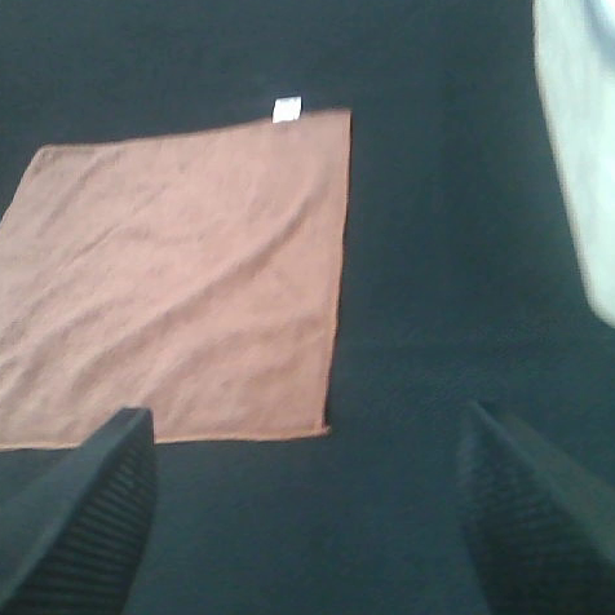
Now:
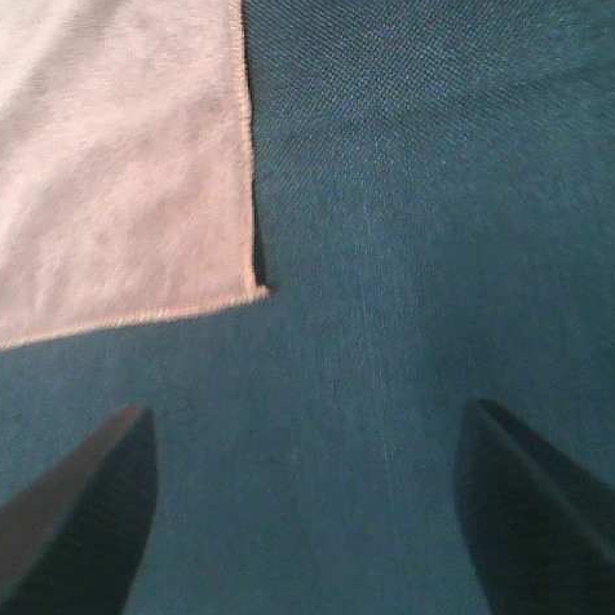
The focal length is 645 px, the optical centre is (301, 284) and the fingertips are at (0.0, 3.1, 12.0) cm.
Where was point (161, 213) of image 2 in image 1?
[268, 377]
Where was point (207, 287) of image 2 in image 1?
[289, 423]
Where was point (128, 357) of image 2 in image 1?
[224, 460]
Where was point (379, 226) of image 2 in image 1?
[407, 406]
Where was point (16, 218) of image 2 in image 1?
[169, 365]
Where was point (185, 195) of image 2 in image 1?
[285, 368]
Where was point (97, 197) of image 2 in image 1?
[227, 361]
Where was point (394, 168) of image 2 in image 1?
[421, 376]
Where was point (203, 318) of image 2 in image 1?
[282, 442]
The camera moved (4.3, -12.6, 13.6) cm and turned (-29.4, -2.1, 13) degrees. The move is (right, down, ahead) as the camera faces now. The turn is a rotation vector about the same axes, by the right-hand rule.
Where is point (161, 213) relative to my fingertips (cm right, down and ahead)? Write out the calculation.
Match in image 1: (268, 377)
Lens distortion: small
With the camera's turn undone = (268, 377) rotated by (29.4, 2.1, -13) degrees = (274, 40)
Disparity in y = 40 - 213 = -173 px
Pixels from centre = 40 - 284 = -244 px
Depth = (focal length · move down - pixels from centre · move ahead) / disparity = (645 · (-12.6) - (-244) · 13.6) / (-173) = (-8127 - (-3318.4)) / (-173) = -4808.6 / (-173) = 27.8 cm
Right of the camera = (x - centre x) · depth / focal length = (161 - 301) · 27.8 / 645 = -6.0 cm
Down from the camera = (y - centre y) · depth / focal length = (213 - 284) · 27.8 / 645 = -3.1 cm
From the fingertips = (right, down, depth) - fingertips = (-6.0, -3.1, 27.8) - (0.0, 3.1, 12.0) = (-6.0, -6.2, 15.8) cm
If I closed now, would that point be between the fingertips? no
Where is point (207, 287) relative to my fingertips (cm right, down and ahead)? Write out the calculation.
Match in image 1: (289, 423)
Lens distortion: small
With the camera's turn undone = (289, 423) rotated by (29.4, 2.1, -13) degrees = (306, 83)
Disparity in y = 83 - 287 = -204 px
Pixels from centre = 83 - 284 = -201 px
Depth = (focal length · move down - pixels from centre · move ahead) / disparity = (645 · (-12.6) - (-201) · 13.6) / (-204) = (-8127 - (-2733.6)) / (-204) = -5393.4 / (-204) = 26.4 cm
Right of the camera = (x - centre x) · depth / focal length = (207 - 301) · 26.4 / 645 = -3.8 cm
Down from the camera = (y - centre y) · depth / focal length = (287 - 284) · 26.4 / 645 = 0.1 cm
From the fingertips = (right, down, depth) - fingertips = (-3.8, 0.1, 26.4) - (0.0, 3.1, 12.0) = (-3.8, -3.0, 14.4) cm
If I closed now, would that point be between the fingertips? no
